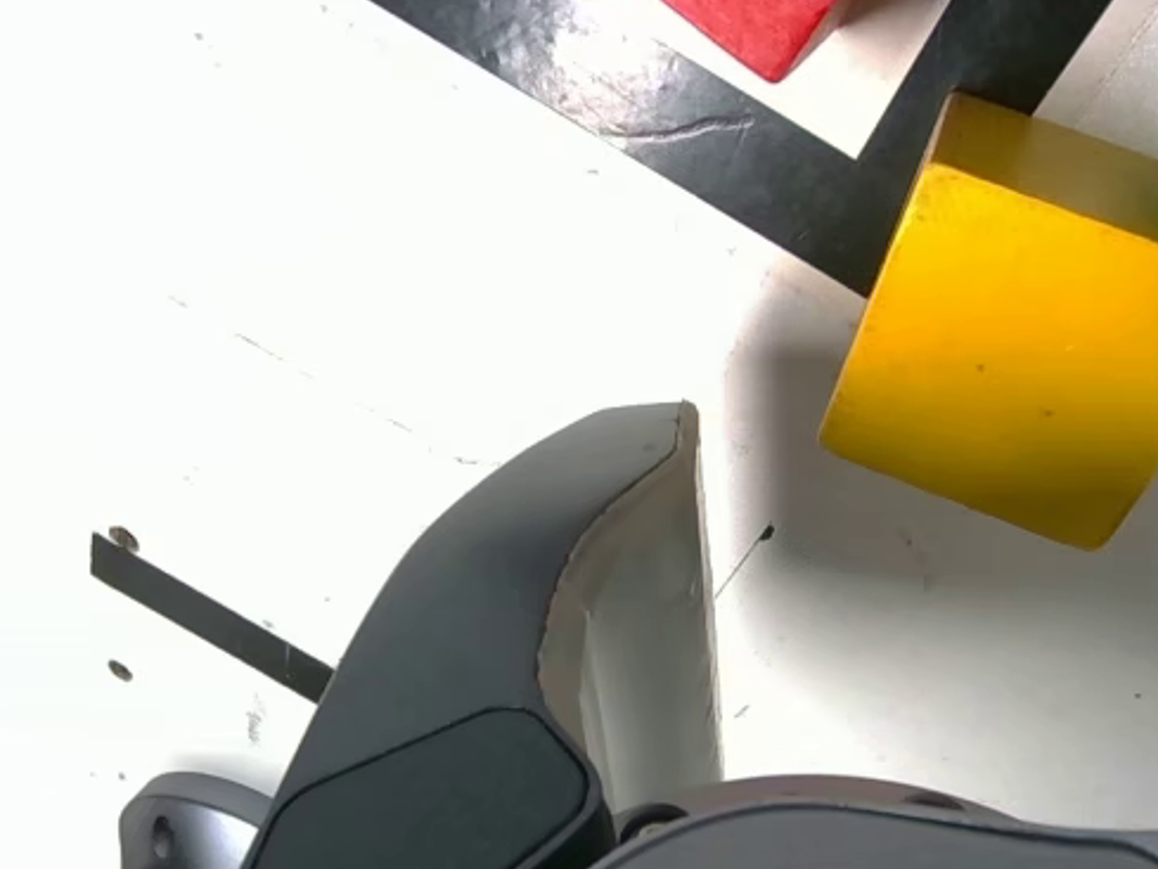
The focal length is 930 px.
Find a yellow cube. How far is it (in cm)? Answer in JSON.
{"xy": [1045, 353], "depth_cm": 10.8}
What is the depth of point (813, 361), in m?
0.16
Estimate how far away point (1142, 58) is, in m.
0.12
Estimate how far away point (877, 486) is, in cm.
17.2
